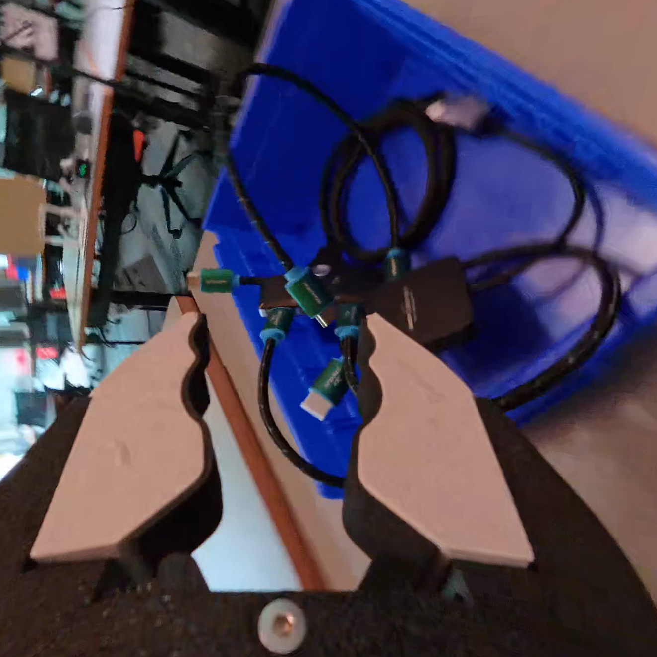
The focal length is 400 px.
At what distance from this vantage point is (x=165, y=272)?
298.2 centimetres

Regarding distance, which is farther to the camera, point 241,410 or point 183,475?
point 241,410

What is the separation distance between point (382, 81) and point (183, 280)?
259.4cm

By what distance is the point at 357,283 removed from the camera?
0.294 meters

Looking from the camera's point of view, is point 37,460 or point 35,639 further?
point 37,460

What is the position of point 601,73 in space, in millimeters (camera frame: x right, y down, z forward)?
(139, -132, 237)

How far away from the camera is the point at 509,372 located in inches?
10.26

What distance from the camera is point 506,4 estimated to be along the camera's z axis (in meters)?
0.279

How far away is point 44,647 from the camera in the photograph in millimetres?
41

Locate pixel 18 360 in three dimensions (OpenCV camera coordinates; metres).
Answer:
(-3.590, 0.379, 4.178)

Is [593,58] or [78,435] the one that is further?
[593,58]

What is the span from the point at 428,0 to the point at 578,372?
0.977 feet

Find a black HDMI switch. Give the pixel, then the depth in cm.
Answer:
(433, 303), 23.4 cm

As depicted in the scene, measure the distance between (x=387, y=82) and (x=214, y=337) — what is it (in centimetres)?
40.2

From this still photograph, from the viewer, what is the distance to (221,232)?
38.5cm

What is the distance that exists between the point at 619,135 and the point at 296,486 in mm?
395

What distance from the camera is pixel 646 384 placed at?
21.3 cm

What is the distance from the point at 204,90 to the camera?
1990 millimetres

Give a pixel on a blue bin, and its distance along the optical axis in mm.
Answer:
(474, 206), 284 mm
